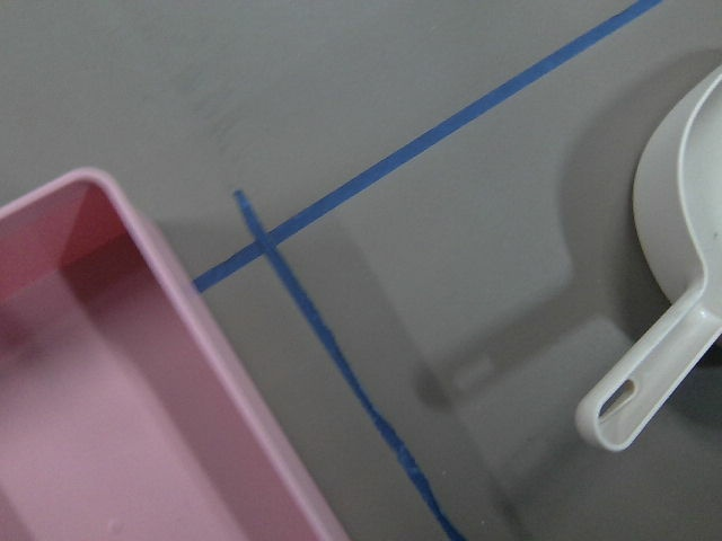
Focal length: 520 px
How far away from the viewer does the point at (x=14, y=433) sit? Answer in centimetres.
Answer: Roughly 30.9 cm.
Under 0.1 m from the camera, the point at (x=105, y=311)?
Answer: No.
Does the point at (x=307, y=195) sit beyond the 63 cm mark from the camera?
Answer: No.
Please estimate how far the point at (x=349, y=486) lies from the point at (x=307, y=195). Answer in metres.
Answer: roughly 0.193 m
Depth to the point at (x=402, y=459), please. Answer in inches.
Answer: 13.8 in.
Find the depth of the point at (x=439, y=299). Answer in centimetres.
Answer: Approximately 35.7 cm.
